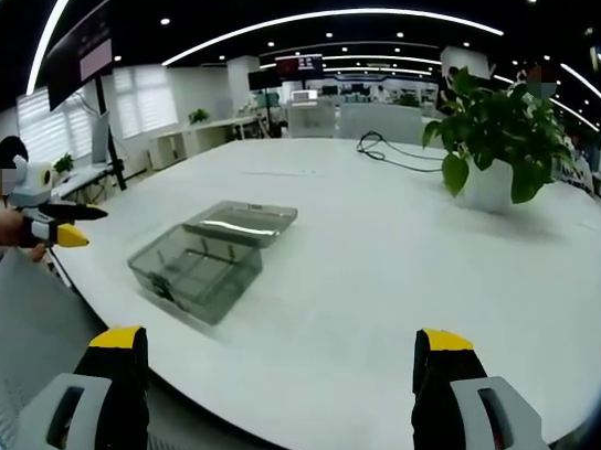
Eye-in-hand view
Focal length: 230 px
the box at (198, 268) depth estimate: 31 cm.
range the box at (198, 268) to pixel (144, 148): 514 cm.
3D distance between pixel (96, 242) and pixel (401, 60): 681 cm.
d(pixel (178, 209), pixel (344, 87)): 623 cm.
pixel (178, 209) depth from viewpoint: 51 cm.
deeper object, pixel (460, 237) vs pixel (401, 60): Pixel (401, 60).
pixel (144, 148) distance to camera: 399 cm.
